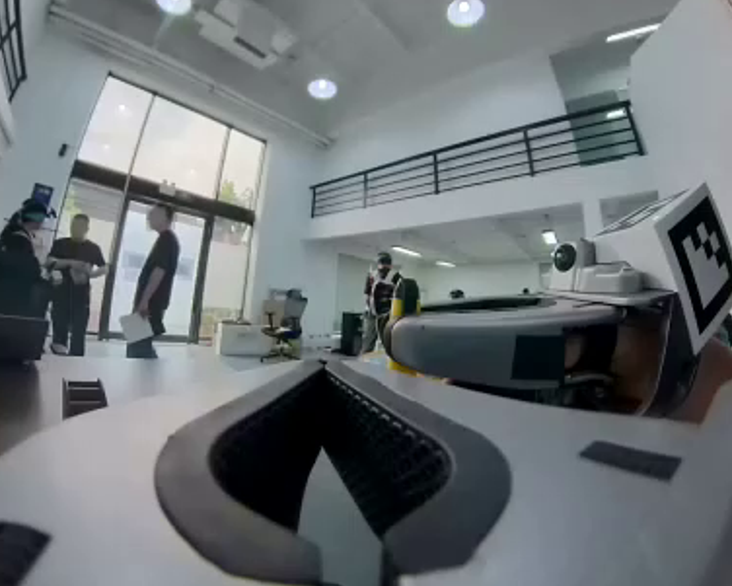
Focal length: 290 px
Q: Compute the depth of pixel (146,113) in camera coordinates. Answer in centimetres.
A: 347.5
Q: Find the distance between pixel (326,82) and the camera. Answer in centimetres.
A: 425.6
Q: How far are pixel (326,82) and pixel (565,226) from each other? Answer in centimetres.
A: 477.2
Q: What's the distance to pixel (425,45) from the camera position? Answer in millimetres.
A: 4142
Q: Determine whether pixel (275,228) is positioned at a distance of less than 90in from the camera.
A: no
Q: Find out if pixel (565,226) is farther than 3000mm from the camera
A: yes
